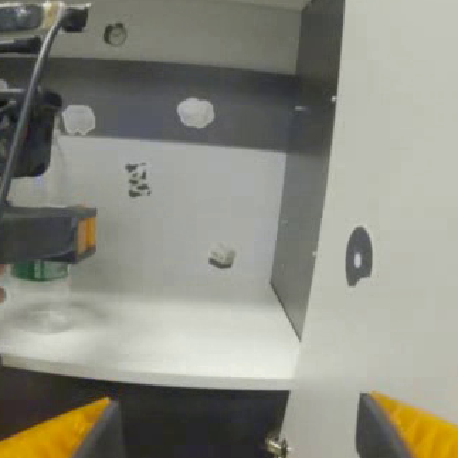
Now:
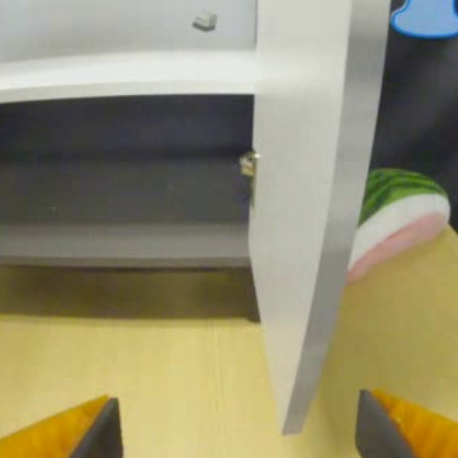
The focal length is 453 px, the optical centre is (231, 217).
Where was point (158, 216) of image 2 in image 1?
out of view
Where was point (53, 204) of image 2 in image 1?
hidden
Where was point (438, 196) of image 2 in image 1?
hidden
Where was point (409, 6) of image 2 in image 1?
hidden
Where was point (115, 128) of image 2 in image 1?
hidden
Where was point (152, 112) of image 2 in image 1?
hidden
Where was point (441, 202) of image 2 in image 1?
hidden
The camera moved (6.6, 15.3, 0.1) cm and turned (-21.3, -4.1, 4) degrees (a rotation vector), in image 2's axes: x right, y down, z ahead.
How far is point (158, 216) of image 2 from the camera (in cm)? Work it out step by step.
Same point in image 1: out of view, so can't triangulate
Depth by eye ≈ 59.0 cm
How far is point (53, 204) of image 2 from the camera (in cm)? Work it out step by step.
Same point in image 1: hidden, so can't triangulate
Depth by eye ≈ 60.8 cm
